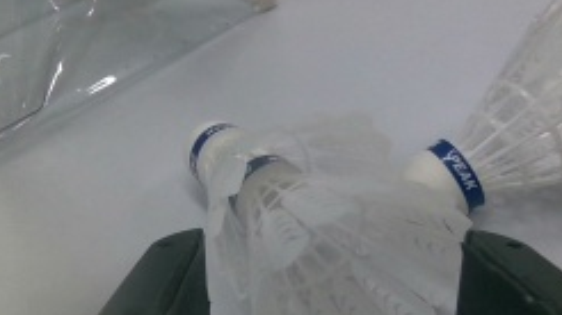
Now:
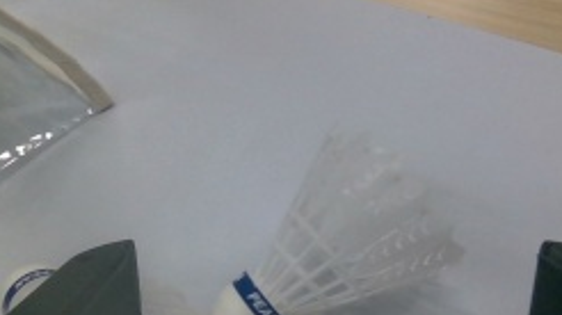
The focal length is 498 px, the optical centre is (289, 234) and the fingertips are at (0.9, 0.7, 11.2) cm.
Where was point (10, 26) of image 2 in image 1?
out of view
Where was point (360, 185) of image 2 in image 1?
out of view
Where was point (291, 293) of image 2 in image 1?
[493, 160]
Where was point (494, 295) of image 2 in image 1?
out of view
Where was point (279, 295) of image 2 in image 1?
[480, 161]
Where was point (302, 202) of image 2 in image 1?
[518, 67]
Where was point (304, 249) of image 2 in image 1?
[516, 115]
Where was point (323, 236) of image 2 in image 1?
[541, 100]
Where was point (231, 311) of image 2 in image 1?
[428, 171]
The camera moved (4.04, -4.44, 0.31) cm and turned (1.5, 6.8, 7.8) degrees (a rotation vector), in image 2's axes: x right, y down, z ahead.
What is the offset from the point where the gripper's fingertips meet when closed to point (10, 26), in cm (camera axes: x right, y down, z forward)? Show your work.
In image 1: out of view, so can't triangulate
Estimated depth: about 21.8 cm
Right of the camera = (x - centre x) * depth / focal length = (10 - 289) * 21.8 / 498 = -12.2 cm
Down from the camera = (y - centre y) * depth / focal length = (26 - 234) * 21.8 / 498 = -9.1 cm
From the fingertips = (right, down, depth) - fingertips = (-12.2, -9.1, 21.8) - (0.9, 0.7, 11.2) = (-13.1, -9.8, 10.6) cm
Is that point where the fingertips would close? no
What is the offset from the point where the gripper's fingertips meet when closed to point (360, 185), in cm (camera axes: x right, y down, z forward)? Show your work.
In image 1: out of view, so can't triangulate
Estimated depth: about 14.6 cm
Right of the camera = (x - centre x) * depth / focal length = (360 - 289) * 14.6 / 498 = 2.1 cm
Down from the camera = (y - centre y) * depth / focal length = (185 - 234) * 14.6 / 498 = -1.4 cm
From the fingertips = (right, down, depth) - fingertips = (2.1, -1.4, 14.6) - (0.9, 0.7, 11.2) = (1.2, -2.1, 3.4) cm
Is that point where the fingertips would close? no
